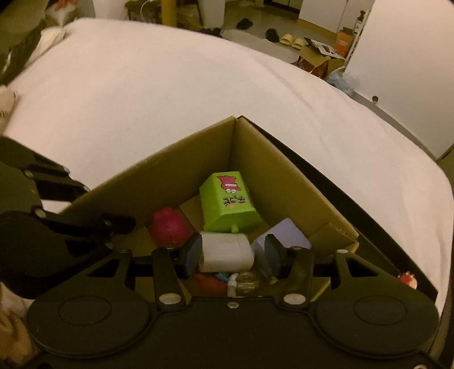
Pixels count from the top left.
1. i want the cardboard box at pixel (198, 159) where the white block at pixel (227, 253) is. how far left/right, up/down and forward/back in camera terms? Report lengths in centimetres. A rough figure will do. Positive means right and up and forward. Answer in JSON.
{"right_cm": 3, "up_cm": -9, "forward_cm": -1}
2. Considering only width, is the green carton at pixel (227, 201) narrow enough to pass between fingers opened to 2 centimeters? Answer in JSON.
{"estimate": false}
